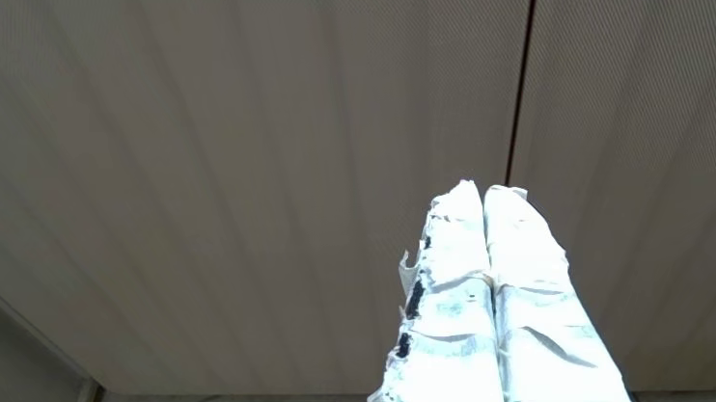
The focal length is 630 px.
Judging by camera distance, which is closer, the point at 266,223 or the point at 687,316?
the point at 266,223

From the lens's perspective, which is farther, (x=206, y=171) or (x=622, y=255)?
(x=622, y=255)

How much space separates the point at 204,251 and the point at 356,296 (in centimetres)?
12.8

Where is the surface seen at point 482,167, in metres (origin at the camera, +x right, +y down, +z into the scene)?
(0.079, -0.021, 0.392)

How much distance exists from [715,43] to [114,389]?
69.8cm

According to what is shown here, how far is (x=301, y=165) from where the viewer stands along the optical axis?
404 millimetres

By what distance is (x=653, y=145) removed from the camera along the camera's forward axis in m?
0.366

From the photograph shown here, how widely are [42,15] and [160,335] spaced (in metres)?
0.358

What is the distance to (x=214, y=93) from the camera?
1.184 feet

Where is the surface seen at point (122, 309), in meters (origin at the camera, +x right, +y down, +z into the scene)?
(-0.206, 0.097, 0.579)

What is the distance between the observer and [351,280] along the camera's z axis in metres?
0.511

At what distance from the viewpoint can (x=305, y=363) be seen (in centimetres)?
65.2

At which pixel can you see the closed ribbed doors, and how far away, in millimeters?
(294, 132), 380 millimeters

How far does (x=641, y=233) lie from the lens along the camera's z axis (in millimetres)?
436

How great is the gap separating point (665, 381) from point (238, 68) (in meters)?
0.568

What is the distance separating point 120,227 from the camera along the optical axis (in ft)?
1.550

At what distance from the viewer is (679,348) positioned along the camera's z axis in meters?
0.586

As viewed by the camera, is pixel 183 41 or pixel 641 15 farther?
pixel 183 41
